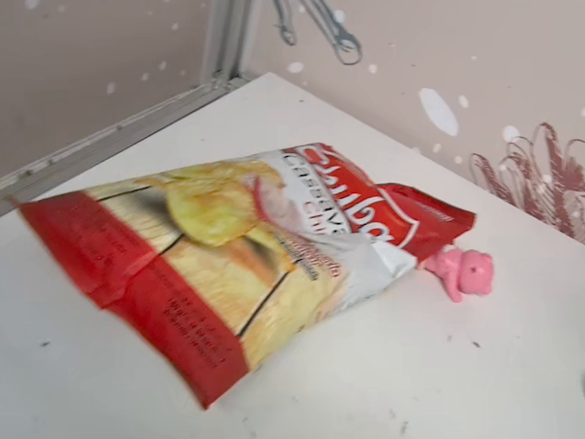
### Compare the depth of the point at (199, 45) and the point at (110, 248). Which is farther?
the point at (199, 45)

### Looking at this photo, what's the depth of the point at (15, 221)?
approximately 32.4 cm

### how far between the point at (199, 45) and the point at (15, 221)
approximately 34.6 cm

